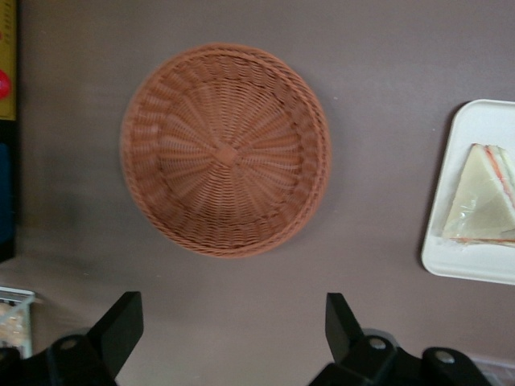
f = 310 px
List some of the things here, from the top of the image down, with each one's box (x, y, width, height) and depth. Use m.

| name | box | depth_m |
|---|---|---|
| brown wicker basket | [122, 43, 209, 214] | 0.469 |
| white rectangular tray | [422, 100, 93, 185] | 0.436 |
| wrapped sandwich | [443, 144, 72, 102] | 0.460 |
| white rectangular tray | [0, 286, 35, 73] | 0.566 |

